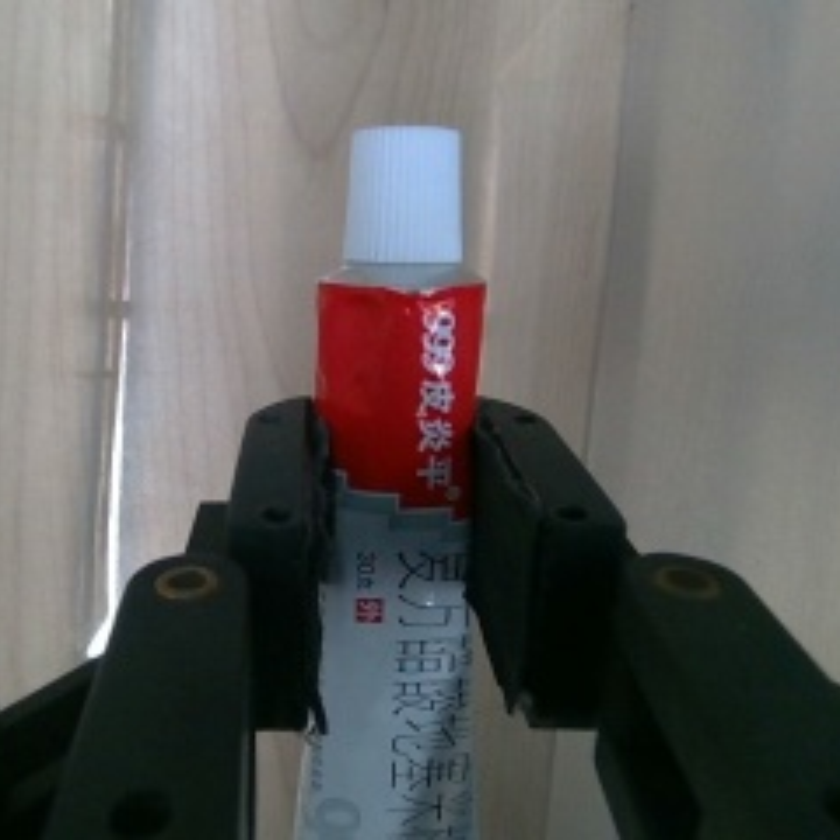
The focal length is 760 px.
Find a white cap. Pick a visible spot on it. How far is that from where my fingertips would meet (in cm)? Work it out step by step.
Where the fingertips would meet: at (379, 434), depth ~ 11.2 cm
White cap: at (407, 155), depth ~ 9.5 cm
Forward = object depth - fingertip depth = 9.5 - 11.2 = -1.7 cm
Right of the fingertips ~ 0.2 cm
Down from the fingertips ~ -3.5 cm
Straight-line distance = sqrt(forward**2 + right**2 + down**2) = sqrt((-1.7)**2 + 0.2**2 + (-3.5)**2) = 3.9 cm
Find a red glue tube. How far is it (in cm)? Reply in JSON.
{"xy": [390, 761], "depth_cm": 10.0}
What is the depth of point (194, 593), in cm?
7.2
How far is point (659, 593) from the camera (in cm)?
7.1
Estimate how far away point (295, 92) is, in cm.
13.9
